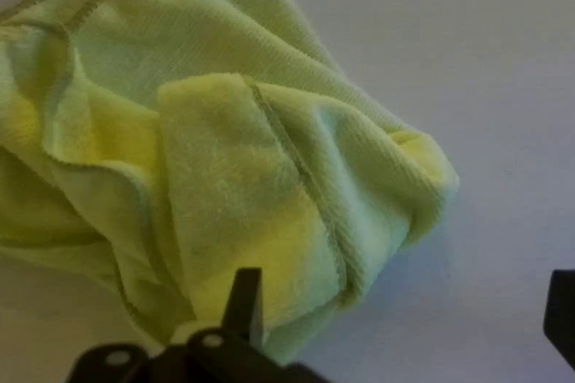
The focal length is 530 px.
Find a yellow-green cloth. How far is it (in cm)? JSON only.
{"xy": [183, 156], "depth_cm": 20.4}
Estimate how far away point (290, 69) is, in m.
0.250
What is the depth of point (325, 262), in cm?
19.5
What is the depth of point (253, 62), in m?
0.250
